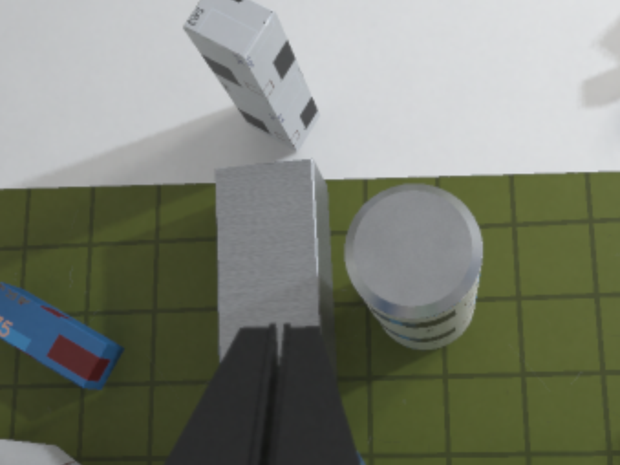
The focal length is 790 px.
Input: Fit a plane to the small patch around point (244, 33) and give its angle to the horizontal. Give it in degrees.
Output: 1
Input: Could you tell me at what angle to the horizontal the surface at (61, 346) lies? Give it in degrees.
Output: 0
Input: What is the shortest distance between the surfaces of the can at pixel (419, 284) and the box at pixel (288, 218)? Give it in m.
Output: 0.02
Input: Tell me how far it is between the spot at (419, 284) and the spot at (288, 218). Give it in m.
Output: 0.12
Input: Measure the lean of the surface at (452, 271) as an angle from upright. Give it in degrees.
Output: 89
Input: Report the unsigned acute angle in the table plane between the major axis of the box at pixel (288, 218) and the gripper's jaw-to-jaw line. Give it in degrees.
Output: 88
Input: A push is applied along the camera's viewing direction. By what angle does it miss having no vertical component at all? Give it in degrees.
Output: 73
